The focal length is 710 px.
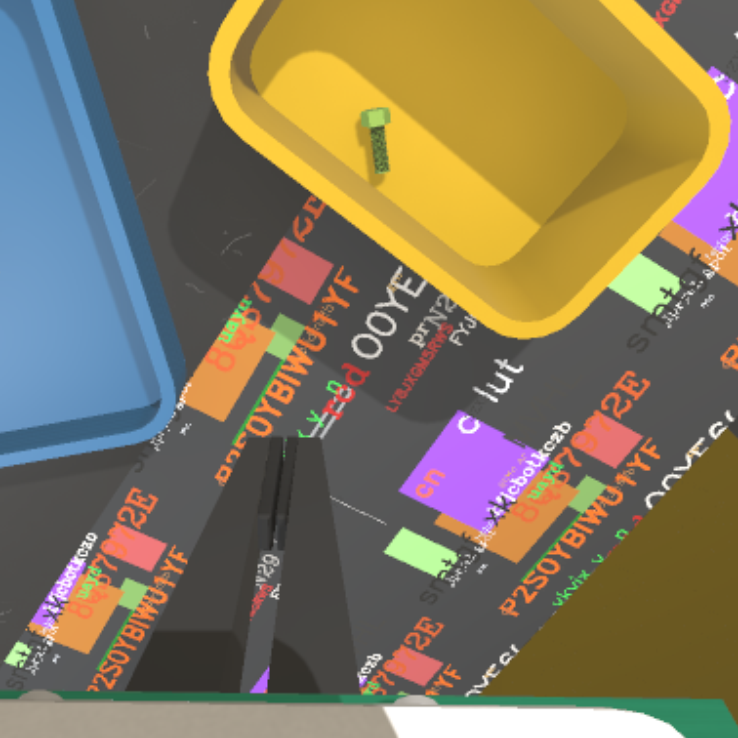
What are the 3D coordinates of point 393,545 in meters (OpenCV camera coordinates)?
(0.012, 0.088, 0.355)

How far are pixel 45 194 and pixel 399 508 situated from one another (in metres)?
0.21

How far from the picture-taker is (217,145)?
0.883ft

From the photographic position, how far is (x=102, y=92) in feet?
0.85

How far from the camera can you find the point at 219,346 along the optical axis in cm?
30.4

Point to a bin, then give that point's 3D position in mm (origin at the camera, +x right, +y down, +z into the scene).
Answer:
[469,79], at (36, -106, 262)

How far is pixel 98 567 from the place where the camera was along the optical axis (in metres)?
0.35

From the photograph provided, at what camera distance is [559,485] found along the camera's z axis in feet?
1.13

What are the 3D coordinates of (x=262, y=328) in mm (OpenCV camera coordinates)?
(-46, -17, 302)

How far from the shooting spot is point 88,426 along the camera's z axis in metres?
0.30

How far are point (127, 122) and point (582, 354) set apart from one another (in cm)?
21.0

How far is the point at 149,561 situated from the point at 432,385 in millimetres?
168

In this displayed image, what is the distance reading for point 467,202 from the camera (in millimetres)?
281

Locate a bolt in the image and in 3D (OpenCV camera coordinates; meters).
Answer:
[377,135], at (0.003, -0.085, 0.262)

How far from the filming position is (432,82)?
0.26 meters
